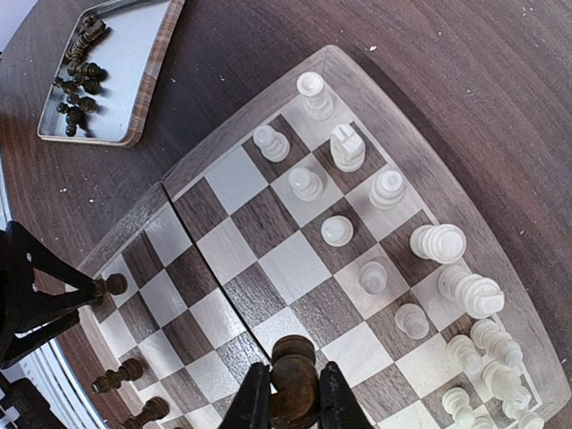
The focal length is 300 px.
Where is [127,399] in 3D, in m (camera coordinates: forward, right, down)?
(0.188, -0.132, 0.152)

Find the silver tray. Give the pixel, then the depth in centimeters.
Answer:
(134, 45), 24.1 centimeters

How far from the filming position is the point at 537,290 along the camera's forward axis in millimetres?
150

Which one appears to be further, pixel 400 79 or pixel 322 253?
pixel 400 79

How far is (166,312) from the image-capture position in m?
0.18

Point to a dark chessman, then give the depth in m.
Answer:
(293, 357), 0.090 m

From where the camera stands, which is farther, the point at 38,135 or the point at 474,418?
the point at 38,135

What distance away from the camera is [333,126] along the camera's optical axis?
0.539 ft

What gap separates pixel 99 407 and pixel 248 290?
24.3cm

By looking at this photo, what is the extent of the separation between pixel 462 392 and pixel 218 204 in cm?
18.0

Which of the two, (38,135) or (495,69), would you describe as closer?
(495,69)

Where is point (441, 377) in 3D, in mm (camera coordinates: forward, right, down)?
(139, 85, 93)

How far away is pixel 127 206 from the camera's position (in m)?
0.23

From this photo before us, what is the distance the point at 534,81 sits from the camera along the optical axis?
157mm

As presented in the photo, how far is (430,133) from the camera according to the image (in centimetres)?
17.5

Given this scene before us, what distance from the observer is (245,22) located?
21.3 centimetres

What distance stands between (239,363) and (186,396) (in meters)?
0.06

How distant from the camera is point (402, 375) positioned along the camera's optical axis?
0.474 ft
